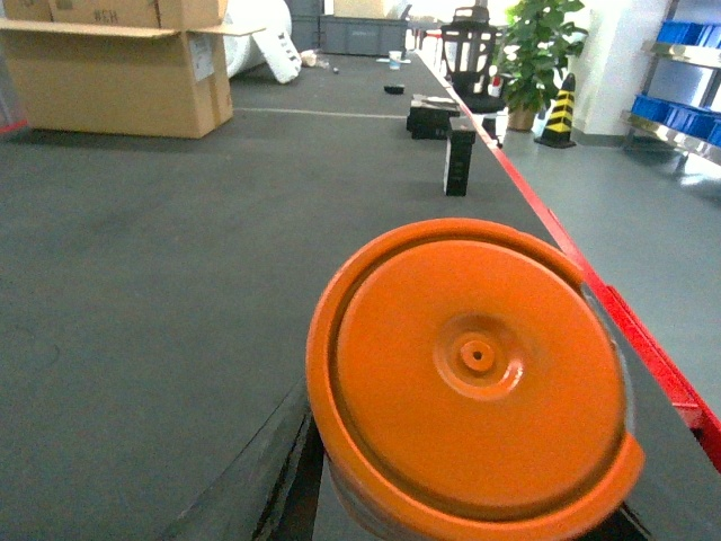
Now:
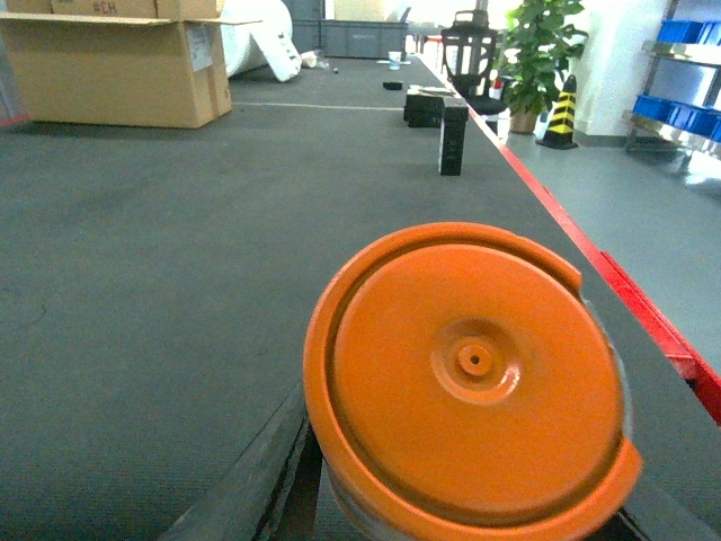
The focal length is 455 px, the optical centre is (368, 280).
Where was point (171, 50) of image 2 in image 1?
[174, 61]
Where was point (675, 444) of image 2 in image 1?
[684, 503]
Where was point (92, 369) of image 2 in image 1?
[111, 419]
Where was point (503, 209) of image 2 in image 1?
hidden
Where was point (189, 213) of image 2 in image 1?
[197, 238]
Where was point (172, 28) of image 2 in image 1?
[175, 40]
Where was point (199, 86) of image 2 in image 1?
[202, 95]
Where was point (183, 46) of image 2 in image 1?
[185, 57]
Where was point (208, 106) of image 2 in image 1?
[210, 115]
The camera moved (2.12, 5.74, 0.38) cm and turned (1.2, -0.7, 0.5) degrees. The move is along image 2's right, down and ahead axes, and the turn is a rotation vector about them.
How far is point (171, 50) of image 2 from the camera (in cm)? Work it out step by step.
Match in image 1: (174, 61)
Lens distortion: small
Corrected for the turn = (174, 61) rotated by (-1.2, 0.7, -0.5) degrees = (181, 75)
Parallax in y = 75 - 50 = 25 px
Pixels from centre = 75 - 280 = -205 px
Depth = (focal length * move down - pixels from centre * move ahead) / parallax = (455 * 5.74 - (-205) * 0.38) / 25 = (2611.7 - (-77.9)) / 25 = 2689.6 / 25 = 107.6 cm
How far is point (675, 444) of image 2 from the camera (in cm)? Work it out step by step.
Match in image 1: (684, 503)
Lens distortion: small
Corrected for the turn = (684, 503) rotated by (-1.2, 0.7, -0.5) degrees = (698, 514)
Parallax in y = 514 - 444 = 70 px
Pixels from centre = 514 - 280 = 234 px
Depth = (focal length * move down - pixels from centre * move ahead) / parallax = (455 * 5.74 - 234 * 0.38) / 70 = (2611.7 - 88.92) / 70 = 2522.78 / 70 = 36.0 cm
